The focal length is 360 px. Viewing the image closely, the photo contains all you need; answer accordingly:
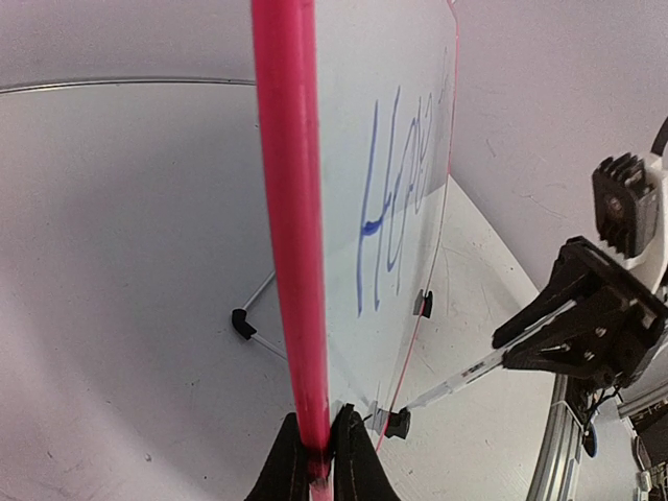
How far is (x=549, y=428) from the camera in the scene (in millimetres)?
426

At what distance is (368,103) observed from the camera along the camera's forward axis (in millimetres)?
63

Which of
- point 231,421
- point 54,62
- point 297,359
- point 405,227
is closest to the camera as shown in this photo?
point 297,359

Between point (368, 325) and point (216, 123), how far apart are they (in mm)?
378

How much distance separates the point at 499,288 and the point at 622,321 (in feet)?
1.45

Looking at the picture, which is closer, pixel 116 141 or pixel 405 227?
pixel 405 227

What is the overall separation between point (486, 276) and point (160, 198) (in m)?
0.53

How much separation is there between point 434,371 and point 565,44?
2.303 feet

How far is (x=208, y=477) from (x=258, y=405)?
0.07 meters

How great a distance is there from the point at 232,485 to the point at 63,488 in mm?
110

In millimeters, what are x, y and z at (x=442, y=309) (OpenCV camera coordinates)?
(151, 85, 439)

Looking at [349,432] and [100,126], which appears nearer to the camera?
[349,432]

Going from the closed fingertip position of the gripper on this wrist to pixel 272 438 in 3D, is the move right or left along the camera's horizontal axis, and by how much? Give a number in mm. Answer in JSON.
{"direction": "left", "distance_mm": 38}

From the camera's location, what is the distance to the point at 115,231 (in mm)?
253

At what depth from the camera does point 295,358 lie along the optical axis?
0.197 feet

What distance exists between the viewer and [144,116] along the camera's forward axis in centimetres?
34.3

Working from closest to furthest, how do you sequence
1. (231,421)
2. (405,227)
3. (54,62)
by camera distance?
(405,227)
(231,421)
(54,62)

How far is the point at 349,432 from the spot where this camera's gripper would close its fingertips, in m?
0.02

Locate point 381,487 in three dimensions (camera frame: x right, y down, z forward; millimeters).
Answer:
(11, 49, 59)

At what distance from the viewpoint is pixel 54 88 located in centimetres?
28.9

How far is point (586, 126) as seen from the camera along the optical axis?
574 millimetres

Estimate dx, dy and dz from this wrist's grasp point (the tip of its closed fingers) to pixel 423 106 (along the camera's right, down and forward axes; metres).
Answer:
(0.037, -0.103, 0.030)

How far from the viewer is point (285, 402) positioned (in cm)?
25.4

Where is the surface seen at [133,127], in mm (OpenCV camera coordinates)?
(-203, -122, 325)

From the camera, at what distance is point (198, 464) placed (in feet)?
0.63

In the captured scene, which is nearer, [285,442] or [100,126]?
[285,442]

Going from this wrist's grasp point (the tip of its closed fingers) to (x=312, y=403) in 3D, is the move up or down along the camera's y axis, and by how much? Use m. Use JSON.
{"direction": "up", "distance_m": 0.020}
